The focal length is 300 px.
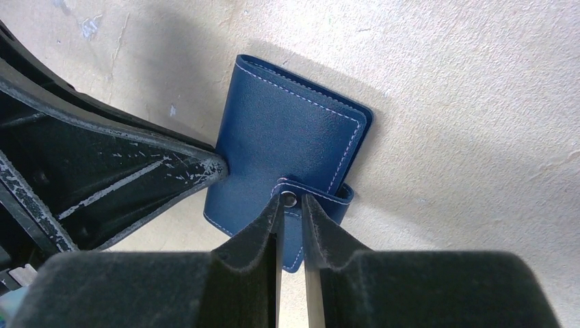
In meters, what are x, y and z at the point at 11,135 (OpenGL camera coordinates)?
(-0.107, 0.013, -0.111)

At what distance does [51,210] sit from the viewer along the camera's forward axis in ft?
0.40

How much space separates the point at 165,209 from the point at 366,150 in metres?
0.11

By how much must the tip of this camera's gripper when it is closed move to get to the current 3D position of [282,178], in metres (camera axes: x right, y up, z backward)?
(-0.006, 0.010, -0.009)

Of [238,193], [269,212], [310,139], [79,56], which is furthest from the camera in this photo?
[79,56]

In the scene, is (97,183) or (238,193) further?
(238,193)

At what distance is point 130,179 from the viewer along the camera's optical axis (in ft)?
0.46

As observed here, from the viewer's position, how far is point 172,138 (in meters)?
0.15

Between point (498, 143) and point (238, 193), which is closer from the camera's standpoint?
point (498, 143)

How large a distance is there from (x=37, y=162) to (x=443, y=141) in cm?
17.2

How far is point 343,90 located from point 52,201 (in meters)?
0.14

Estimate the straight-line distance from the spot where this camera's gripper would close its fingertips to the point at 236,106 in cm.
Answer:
5.7

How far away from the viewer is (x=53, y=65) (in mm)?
238

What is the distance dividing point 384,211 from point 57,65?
271 mm

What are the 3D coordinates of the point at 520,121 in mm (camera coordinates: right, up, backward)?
(89, 19, -117)

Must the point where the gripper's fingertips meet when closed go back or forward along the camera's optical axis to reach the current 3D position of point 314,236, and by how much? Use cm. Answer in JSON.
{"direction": "back", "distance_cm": 6.0}

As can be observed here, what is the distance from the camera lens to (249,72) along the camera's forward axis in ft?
0.49

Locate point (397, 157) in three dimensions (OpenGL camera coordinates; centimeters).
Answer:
(4.9, 0.6, -14.3)

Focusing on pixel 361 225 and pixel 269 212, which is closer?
pixel 269 212

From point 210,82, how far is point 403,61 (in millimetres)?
109

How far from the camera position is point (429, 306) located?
30 millimetres

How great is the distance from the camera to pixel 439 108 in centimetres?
12.8

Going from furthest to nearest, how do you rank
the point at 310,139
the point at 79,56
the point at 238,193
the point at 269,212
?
1. the point at 79,56
2. the point at 238,193
3. the point at 310,139
4. the point at 269,212

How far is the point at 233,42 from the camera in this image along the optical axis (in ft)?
0.53

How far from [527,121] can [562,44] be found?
28mm

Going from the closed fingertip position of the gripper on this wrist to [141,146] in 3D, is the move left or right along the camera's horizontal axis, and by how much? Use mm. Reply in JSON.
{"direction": "left", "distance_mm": 71}

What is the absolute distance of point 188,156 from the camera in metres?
0.15
